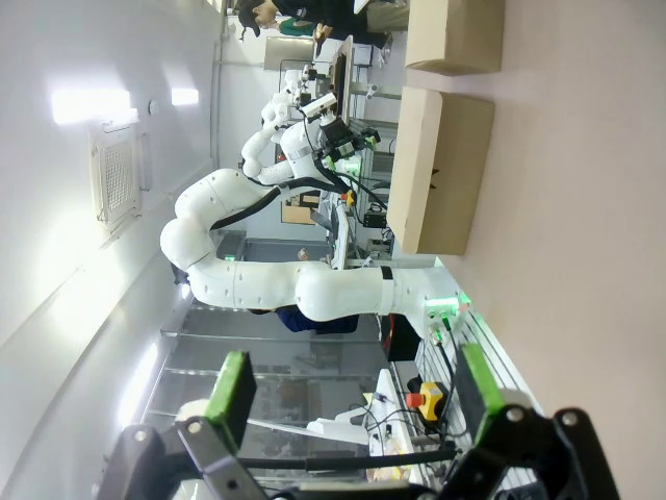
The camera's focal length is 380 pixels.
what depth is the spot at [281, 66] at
517.5 centimeters

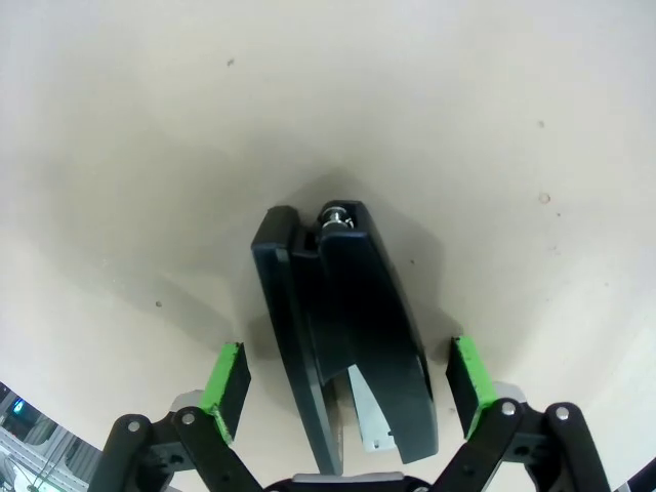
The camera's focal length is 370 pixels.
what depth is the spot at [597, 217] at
11.6 centimeters

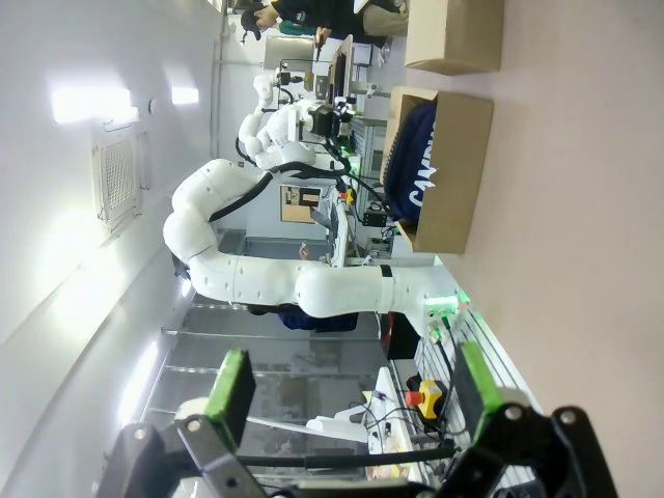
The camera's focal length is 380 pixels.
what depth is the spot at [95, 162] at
217.5 centimeters

